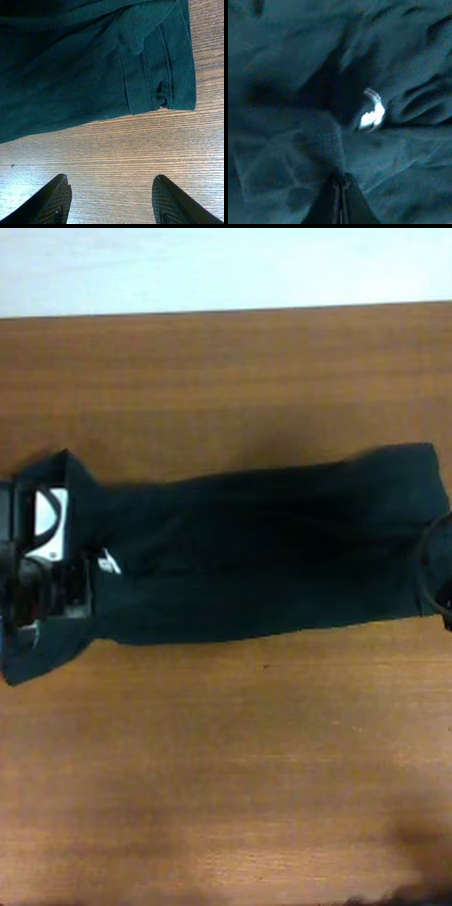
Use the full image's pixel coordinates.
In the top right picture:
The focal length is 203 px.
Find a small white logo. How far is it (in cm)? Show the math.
Location: (370, 115)
Edges: (369, 130), (376, 92)
Apparent size = sqrt((376 - 369)^2 + (130 - 92)^2) = 39 px
Actual size: about 2.9 cm
Depth = focal length * actual size / apparent size = 203 * 2.9 / 39 = 15.1 cm
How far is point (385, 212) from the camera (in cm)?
15.9
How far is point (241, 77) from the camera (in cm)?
14.3
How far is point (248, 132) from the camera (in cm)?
13.6
